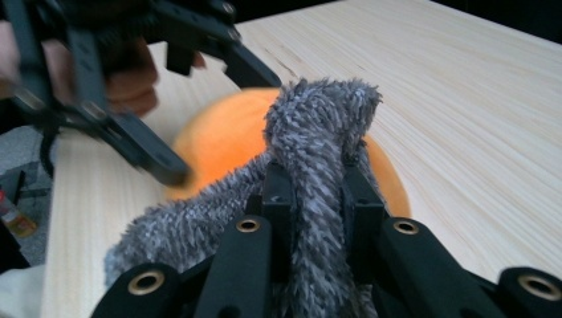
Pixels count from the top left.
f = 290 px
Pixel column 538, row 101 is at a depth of 29.6 cm.
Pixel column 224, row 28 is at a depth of 17.6 cm.
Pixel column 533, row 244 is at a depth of 18.7 cm.
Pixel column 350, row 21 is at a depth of 47.0 cm.
